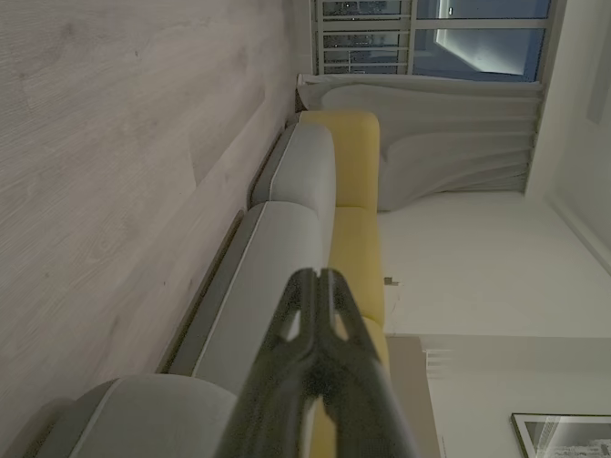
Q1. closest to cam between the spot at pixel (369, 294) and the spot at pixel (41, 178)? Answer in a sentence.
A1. Of the spot at pixel (369, 294) and the spot at pixel (41, 178), the one in front from the camera's view is the spot at pixel (41, 178).

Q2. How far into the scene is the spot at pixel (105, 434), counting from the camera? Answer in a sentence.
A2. From the lens, the spot at pixel (105, 434) is about 0.64m away.

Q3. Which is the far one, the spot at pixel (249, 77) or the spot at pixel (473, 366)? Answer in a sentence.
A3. Between the spot at pixel (249, 77) and the spot at pixel (473, 366), the object deeper in the scene is the spot at pixel (473, 366).

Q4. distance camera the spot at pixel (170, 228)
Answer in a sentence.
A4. The spot at pixel (170, 228) lies at roughly 1.22m from the camera.

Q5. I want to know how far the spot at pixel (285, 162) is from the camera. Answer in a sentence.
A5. The z-distance from the camera to the spot at pixel (285, 162) is 2.25m.

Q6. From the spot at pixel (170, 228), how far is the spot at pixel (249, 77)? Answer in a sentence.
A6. The spot at pixel (170, 228) and the spot at pixel (249, 77) sit about 1.12m from each other.

